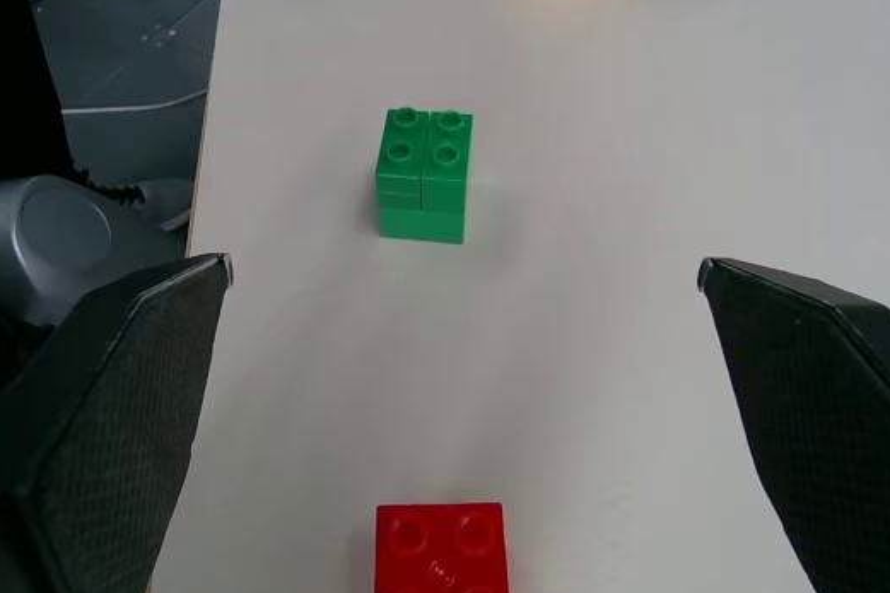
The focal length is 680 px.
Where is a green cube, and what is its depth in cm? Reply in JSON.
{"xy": [426, 173], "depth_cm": 22.3}
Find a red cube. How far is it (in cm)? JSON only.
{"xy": [441, 573], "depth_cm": 15.7}
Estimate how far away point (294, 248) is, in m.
0.25
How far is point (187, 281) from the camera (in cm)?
8.6
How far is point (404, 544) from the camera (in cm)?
16.0
